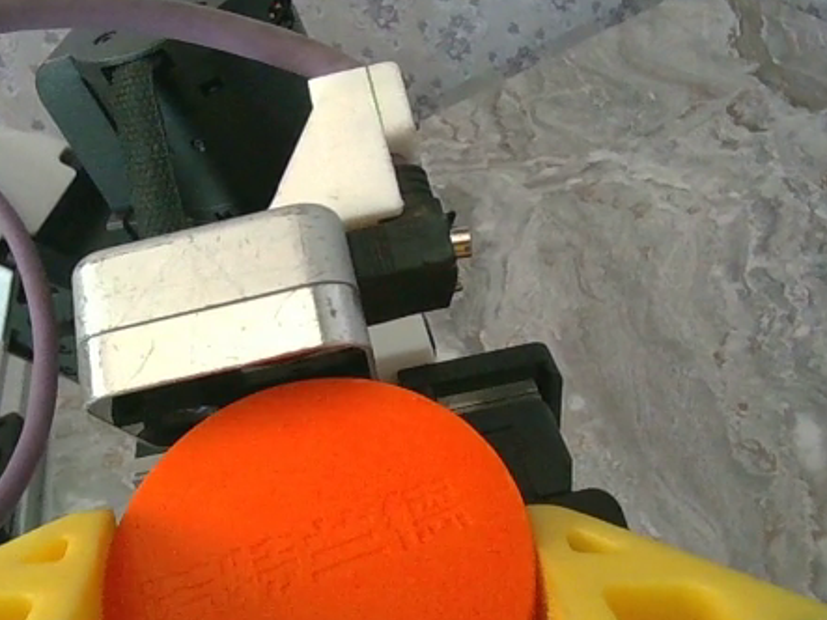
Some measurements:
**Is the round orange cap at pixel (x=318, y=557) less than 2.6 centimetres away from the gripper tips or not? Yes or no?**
Yes.

